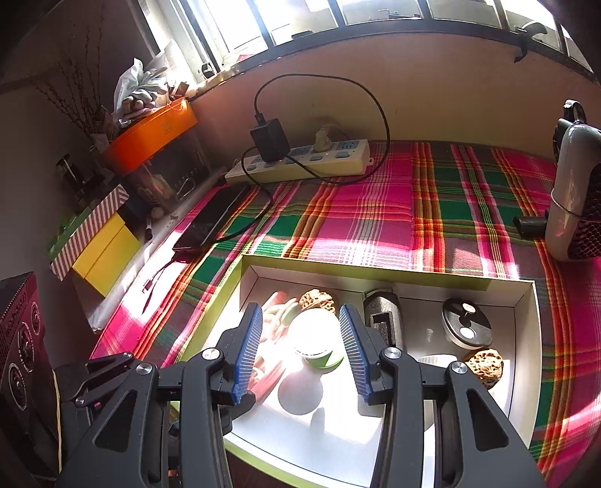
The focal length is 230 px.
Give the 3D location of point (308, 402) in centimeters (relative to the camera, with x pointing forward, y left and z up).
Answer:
(13.6, -0.7, -10.4)

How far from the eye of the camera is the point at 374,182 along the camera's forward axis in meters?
0.28

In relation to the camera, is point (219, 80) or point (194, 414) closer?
point (194, 414)

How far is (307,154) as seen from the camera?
34.7 cm

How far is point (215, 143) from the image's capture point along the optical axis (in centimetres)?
49.8

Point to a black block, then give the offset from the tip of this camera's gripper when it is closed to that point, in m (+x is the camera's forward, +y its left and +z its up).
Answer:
[382, 319], offset (0.008, -0.053, -0.007)

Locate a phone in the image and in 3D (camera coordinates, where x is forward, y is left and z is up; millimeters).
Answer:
(210,225), at (318, 128, 39)

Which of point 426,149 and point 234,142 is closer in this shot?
point 426,149

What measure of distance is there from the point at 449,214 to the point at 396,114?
0.722ft

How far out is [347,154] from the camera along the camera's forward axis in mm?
303

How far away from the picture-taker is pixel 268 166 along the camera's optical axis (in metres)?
0.37

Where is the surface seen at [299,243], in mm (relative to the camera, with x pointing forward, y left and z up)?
(247, -1, 9)

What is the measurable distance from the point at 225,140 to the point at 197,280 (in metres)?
0.38

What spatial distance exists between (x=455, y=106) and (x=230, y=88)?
427mm

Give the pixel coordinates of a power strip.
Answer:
[302,158]

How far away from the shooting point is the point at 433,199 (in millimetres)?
228

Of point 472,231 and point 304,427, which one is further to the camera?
point 472,231

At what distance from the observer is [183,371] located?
0.218ft

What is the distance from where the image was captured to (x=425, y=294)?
14.7 cm

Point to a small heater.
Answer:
[574, 195]

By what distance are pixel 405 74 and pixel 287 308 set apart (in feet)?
1.23
